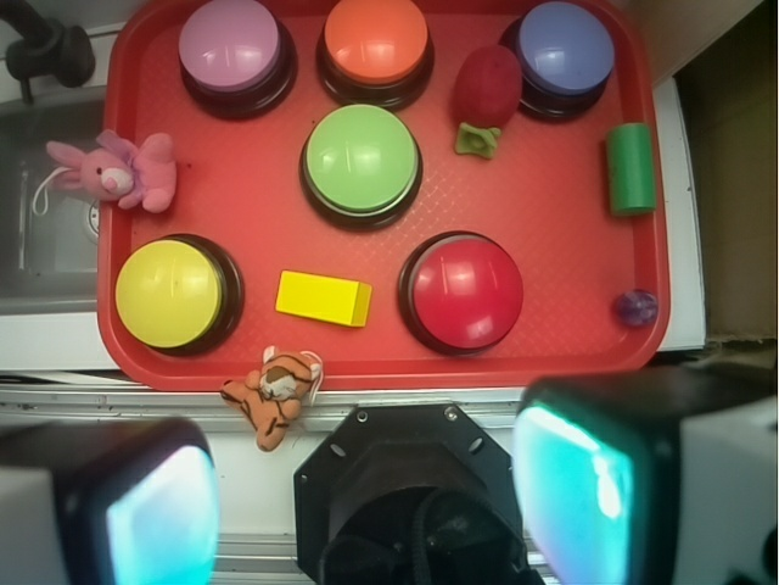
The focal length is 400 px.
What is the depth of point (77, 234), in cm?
29.0
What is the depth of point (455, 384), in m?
0.274
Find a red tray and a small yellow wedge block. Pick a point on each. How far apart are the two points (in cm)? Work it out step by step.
Red tray: at (548, 244), depth ~ 28.9 cm
Small yellow wedge block: at (323, 297), depth ~ 27.0 cm
Offset across the image ~ 16.6 cm
Depth offset = 28.9 - 27.0 = 1.9 cm
Straight-line distance = sqrt(offset across the image**2 + depth offset**2) = sqrt(16.6**2 + 1.9**2) = 16.7 cm
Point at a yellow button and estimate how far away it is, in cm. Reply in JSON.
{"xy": [172, 293], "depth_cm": 25.0}
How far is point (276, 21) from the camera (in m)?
0.269
